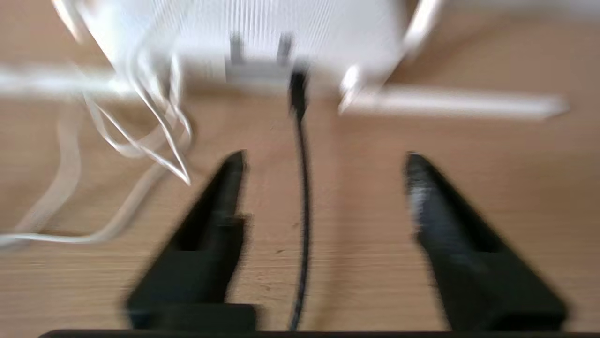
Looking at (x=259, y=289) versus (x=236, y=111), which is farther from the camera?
(x=236, y=111)

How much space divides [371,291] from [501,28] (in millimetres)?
249

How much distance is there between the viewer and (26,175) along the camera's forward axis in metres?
0.18

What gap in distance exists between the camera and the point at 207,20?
0.598 ft

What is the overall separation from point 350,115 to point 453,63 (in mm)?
103

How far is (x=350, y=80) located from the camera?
0.21 metres

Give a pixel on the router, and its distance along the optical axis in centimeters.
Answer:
(262, 32), 18.5 centimeters

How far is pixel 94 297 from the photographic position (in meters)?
0.16

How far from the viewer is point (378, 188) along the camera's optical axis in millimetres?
203

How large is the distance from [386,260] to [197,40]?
17.5 centimetres

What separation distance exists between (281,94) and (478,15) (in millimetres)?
194

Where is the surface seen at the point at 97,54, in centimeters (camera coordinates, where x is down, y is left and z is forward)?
(-8.1, 14.0, 20.6)

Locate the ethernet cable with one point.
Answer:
(306,206)

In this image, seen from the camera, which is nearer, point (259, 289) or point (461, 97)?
point (259, 289)

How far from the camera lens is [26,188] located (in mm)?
174

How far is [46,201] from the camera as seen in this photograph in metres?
0.17

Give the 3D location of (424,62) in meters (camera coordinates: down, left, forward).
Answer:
(-0.088, -0.099, 0.241)

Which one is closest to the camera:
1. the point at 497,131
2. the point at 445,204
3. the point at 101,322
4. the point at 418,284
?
the point at 445,204

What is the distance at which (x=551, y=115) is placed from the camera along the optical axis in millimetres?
239
